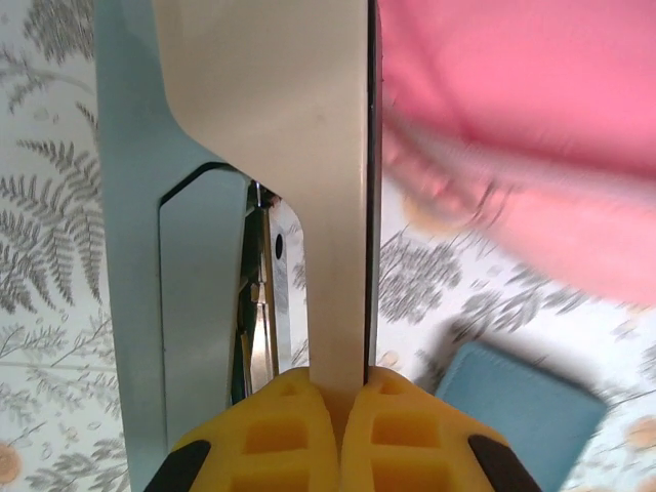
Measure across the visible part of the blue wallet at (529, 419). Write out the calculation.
True size: about 7.4 cm
Edge pixels: (448, 370), (580, 450)
Size in the image = sqrt((580 - 448)^2 + (450 - 370)^2) = 154 px
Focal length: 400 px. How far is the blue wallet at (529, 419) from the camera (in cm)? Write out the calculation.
Distance from the camera = focal length * true size / size in the image = 400 * 7.4 / 154 = 19.2 cm
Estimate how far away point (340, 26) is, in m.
0.06
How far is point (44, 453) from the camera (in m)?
0.25
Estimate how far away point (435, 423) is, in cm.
6.7
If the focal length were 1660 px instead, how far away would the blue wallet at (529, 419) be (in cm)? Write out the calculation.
Distance from the camera = focal length * true size / size in the image = 1660 * 7.4 / 154 = 79.8 cm
